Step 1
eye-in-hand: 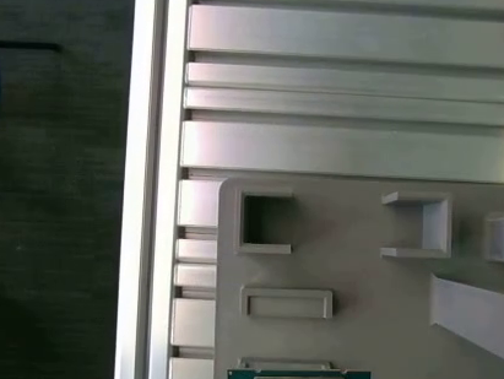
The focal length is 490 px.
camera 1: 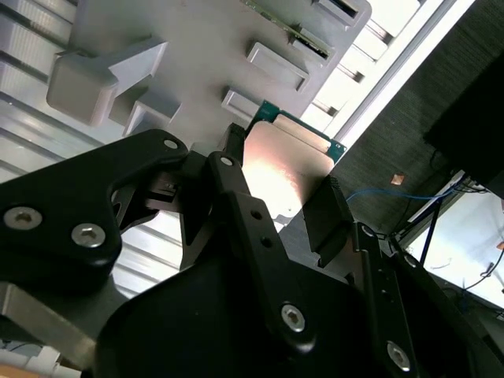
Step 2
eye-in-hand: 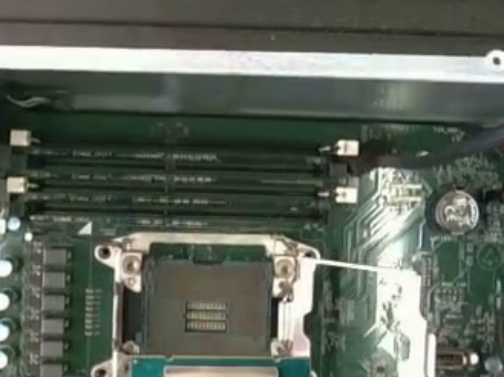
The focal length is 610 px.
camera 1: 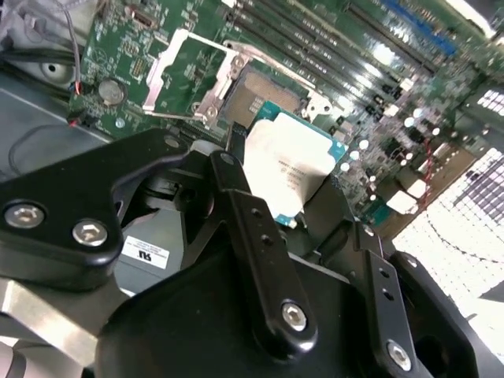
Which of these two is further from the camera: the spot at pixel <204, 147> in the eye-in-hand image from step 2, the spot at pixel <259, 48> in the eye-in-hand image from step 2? the spot at pixel <204, 147> in the eye-in-hand image from step 2
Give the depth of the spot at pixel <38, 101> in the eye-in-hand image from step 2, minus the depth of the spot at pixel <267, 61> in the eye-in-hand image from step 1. -8.1 cm
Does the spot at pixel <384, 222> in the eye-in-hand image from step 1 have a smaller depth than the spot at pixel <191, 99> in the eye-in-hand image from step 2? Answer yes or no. no
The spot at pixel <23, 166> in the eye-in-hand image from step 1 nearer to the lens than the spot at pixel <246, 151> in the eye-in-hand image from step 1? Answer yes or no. no
